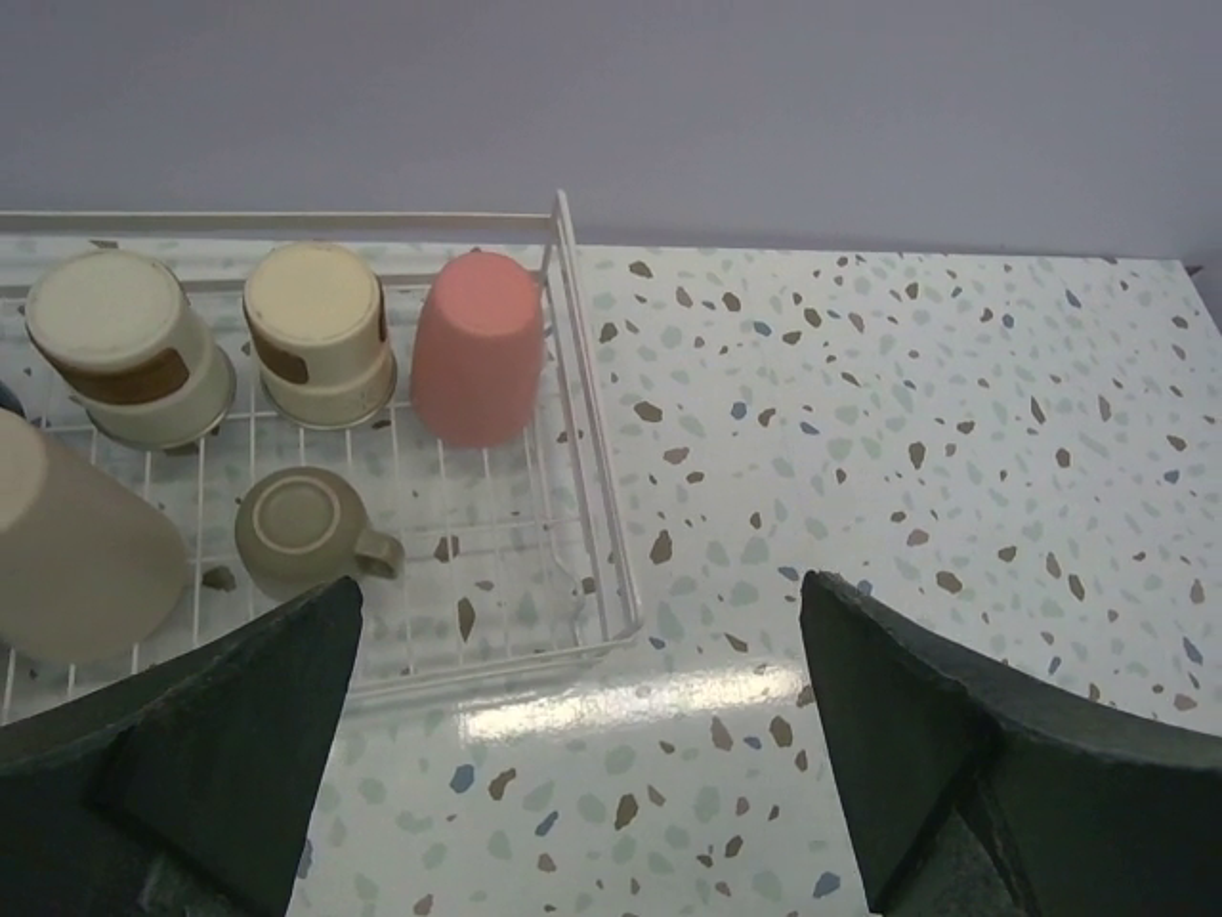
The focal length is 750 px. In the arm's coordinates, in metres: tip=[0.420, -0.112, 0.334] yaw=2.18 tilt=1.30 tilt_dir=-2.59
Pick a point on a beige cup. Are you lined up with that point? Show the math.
Beige cup: at (316, 310)
Spot straight below the gripper: (484, 745)
Gap right in the picture ≈ -0.105 m
Gap up in the picture ≈ 0.188 m
Picture right, in the arm's axes = (cos(yaw), sin(yaw)) = (cos(2.18), sin(2.18)) = (-0.572, 0.820)
Picture up, in the arm's axes = (-sin(yaw), cos(yaw)) = (-0.820, -0.572)
Move = gap right * picture right + gap up * picture up = -0.105 * (-0.572, 0.820) + 0.188 * (-0.820, -0.572) = (-0.094, -0.194) m
Goal = tip + move = (0.420, -0.112) + (-0.094, -0.194) = (0.326, -0.306) m
Distance to move = sqrt((-0.094)^2 + (-0.194)^2) = 0.216 m
Lined up (within 0.02 m)? 0.216 >= 0.02, so no
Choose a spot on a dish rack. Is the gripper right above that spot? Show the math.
Dish rack: at (516, 591)
Spot straight below the gripper: (484, 745)
Gap right in the picture ≈ 0.014 m
Gap up in the picture ≈ 0.092 m
Picture right, in the arm's axes = (cos(yaw), sin(yaw)) = (cos(2.18), sin(2.18)) = (-0.572, 0.820)
Picture up, in the arm's axes = (-sin(yaw), cos(yaw)) = (-0.820, -0.572)
Move = gap right * picture right + gap up * picture up = 0.014 * (-0.572, 0.820) + 0.092 * (-0.820, -0.572) = (-0.083, -0.041) m
Goal = tip + move = (0.420, -0.112) + (-0.083, -0.041) = (0.337, -0.153) m
Distance to move = sqrt((-0.083)^2 + (-0.041)^2) = 0.093 m
Lined up (within 0.02 m)? 0.093 >= 0.02, so no
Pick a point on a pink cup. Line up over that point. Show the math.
Pink cup: at (478, 358)
Spot straight below the gripper: (484, 745)
Gap right in the picture ≈ -0.024 m
Gap up in the picture ≈ 0.168 m
Picture right, in the arm's axes = (cos(yaw), sin(yaw)) = (cos(2.18), sin(2.18)) = (-0.572, 0.820)
Picture up, in the arm's axes = (-sin(yaw), cos(yaw)) = (-0.820, -0.572)
Move = gap right * picture right + gap up * picture up = -0.024 * (-0.572, 0.820) + 0.168 * (-0.820, -0.572) = (-0.124, -0.116) m
Goal = tip + move = (0.420, -0.112) + (-0.124, -0.116) = (0.296, -0.228) m
Distance to move = sqrt((-0.124)^2 + (-0.116)^2) = 0.170 m
Lined up before moving (within 0.02 m)? 0.170 >= 0.02, so no
